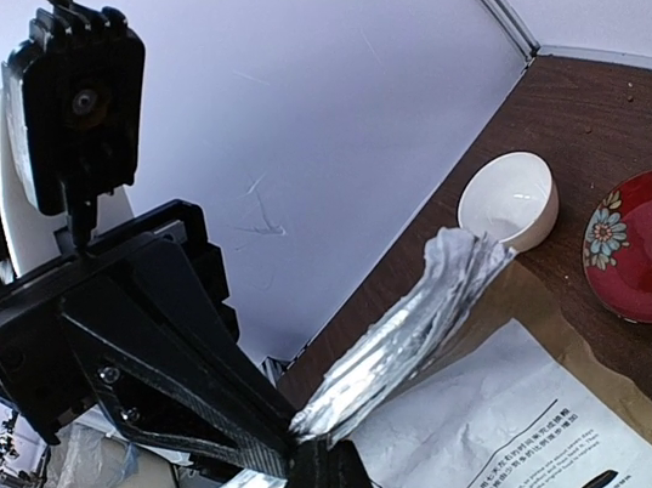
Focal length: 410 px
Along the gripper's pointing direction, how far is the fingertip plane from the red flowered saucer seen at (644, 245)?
Around 20.8cm.
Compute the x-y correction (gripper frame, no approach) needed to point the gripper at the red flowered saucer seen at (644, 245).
Right: 29.3cm, then down: 4.1cm.
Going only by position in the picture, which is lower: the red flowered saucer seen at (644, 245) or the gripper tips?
The gripper tips.
